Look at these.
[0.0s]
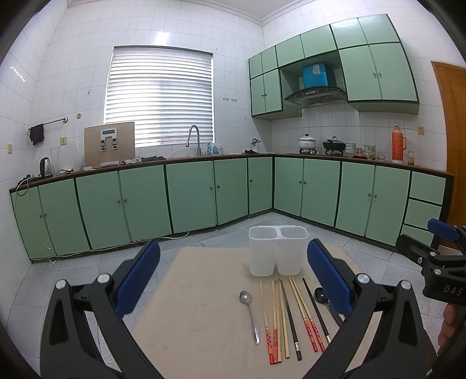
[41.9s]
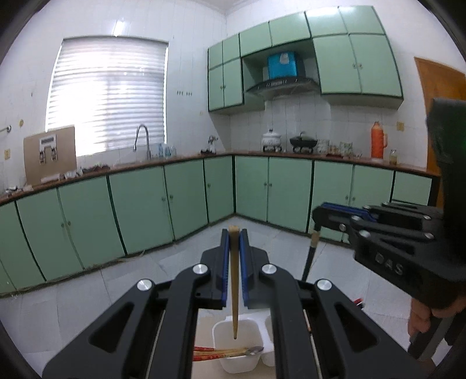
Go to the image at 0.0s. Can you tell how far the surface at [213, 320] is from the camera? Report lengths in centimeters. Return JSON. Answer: {"result_cm": 30}
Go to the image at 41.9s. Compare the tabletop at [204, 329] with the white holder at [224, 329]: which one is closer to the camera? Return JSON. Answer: {"result": "white holder"}
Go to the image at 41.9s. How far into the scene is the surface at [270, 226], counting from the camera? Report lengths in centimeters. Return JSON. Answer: {"result_cm": 190}
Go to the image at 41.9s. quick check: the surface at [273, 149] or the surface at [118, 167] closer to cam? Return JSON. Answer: {"result": "surface at [118, 167]"}
